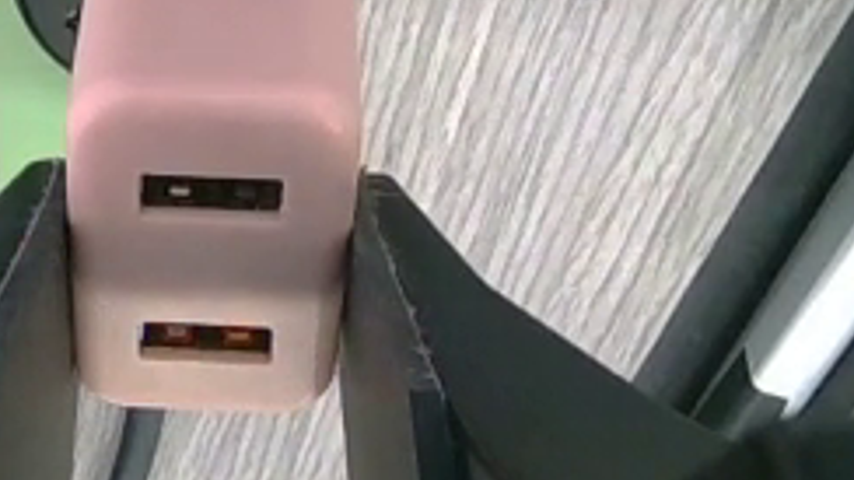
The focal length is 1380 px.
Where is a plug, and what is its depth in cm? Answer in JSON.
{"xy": [215, 71], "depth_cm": 12.3}
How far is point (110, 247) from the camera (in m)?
0.13
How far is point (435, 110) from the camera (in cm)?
20.8
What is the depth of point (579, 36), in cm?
19.6
